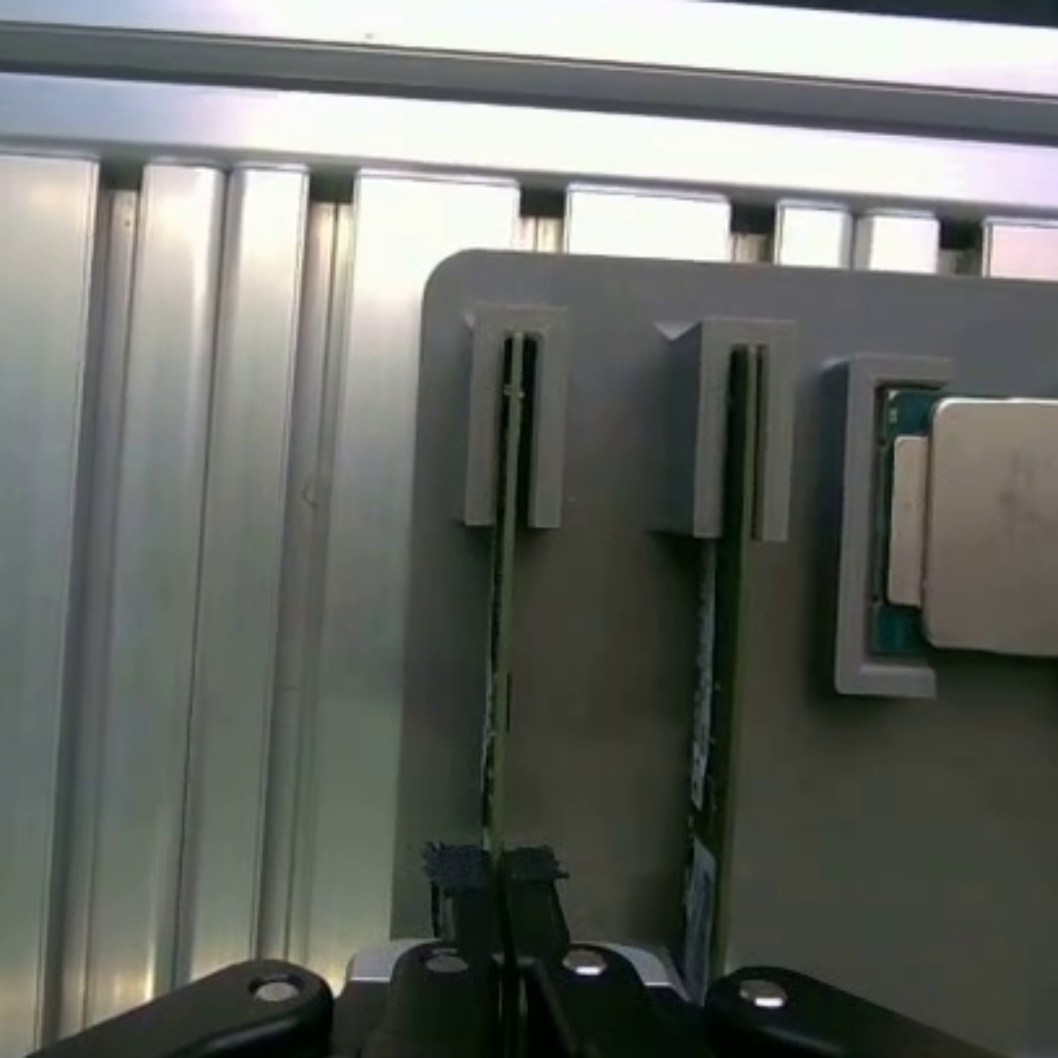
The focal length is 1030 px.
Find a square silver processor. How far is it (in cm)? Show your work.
Position in the image: (1035, 484)
Endpoints: (1034, 656), (1042, 401)
Size in the image = sqrt((1042 - 1034)^2 + (656 - 401)^2) = 255 px
Actual size ≈ 4.3 cm
Depth = focal length * actual size / size in the image = 1030 * 4.3 / 255 = 17.4 cm
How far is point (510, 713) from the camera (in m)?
0.183
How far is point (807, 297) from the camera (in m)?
0.186
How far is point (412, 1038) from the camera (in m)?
0.092
